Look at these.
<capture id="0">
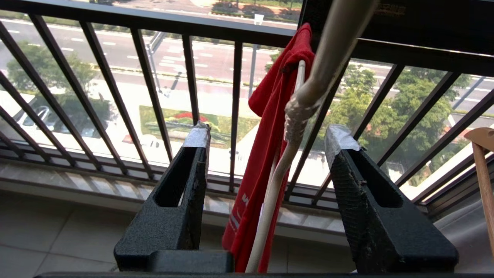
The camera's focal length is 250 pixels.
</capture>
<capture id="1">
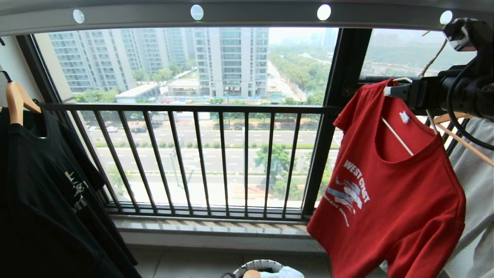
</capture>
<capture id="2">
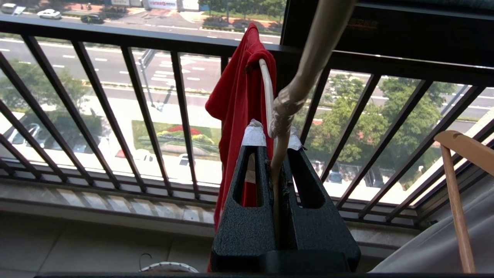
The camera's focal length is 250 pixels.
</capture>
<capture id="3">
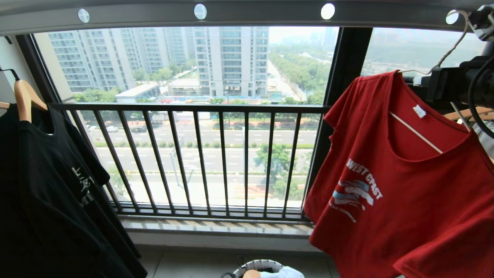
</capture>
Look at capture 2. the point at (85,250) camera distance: 1.33 meters.
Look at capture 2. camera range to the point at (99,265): 1.29 meters.
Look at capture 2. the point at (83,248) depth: 1.34 meters.
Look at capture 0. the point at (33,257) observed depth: 1.29 meters.
